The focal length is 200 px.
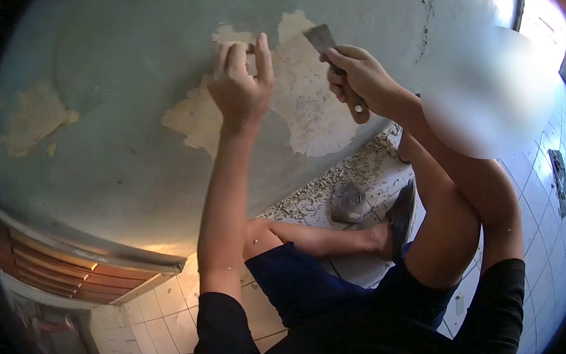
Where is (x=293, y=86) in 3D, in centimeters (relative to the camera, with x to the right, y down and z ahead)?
(2.1, -18.0, 37.3)

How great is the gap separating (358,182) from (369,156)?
11.4cm

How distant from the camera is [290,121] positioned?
0.449 m

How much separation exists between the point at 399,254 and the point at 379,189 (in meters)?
0.254

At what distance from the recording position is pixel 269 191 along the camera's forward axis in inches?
25.93

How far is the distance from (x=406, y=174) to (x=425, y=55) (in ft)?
1.442

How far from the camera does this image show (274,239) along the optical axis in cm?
55.1

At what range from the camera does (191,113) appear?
312 millimetres

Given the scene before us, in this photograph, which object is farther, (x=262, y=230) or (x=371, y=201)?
(x=371, y=201)

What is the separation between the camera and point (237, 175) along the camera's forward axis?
0.958 ft

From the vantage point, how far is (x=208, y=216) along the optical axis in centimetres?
29.5

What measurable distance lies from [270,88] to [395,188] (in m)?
0.573

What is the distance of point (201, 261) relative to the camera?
297mm

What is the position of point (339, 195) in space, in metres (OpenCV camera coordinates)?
(0.192, 0.066, 0.678)

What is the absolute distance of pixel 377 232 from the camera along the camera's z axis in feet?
1.748

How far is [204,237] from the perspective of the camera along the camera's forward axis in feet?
0.976

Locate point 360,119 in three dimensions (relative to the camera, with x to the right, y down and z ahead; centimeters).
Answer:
(11.8, -8.8, 28.5)

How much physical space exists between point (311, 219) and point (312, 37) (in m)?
0.561

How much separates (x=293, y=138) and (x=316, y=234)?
0.274 meters
